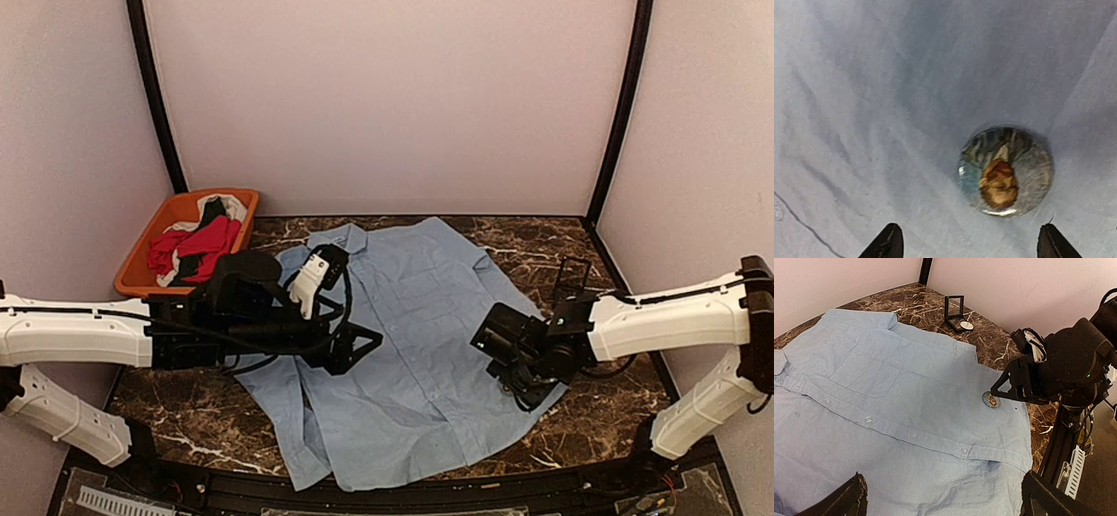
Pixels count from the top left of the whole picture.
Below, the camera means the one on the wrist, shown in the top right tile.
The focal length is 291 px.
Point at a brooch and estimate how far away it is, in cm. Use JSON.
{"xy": [1005, 169], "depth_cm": 12.8}
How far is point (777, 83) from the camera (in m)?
0.17
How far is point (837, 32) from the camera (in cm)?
15.1
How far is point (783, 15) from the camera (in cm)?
16.6
